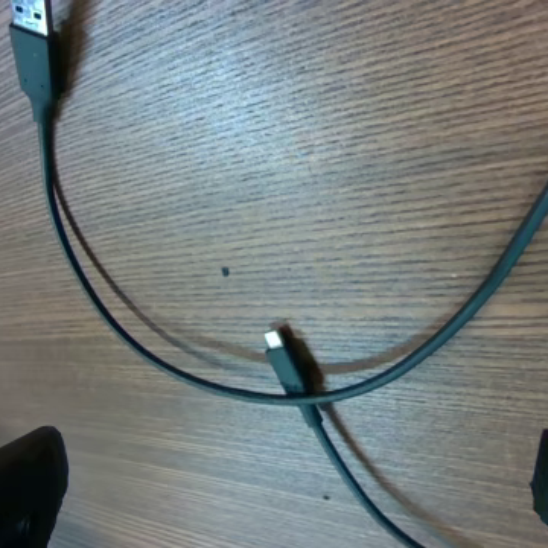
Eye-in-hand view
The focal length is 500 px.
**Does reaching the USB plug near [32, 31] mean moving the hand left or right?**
The USB plug near [32, 31] is positioned to the gripper's left.

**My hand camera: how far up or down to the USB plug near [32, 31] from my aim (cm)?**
To line the gripper up with the USB plug near [32, 31] in its own frame, it must move 7.7 cm up.

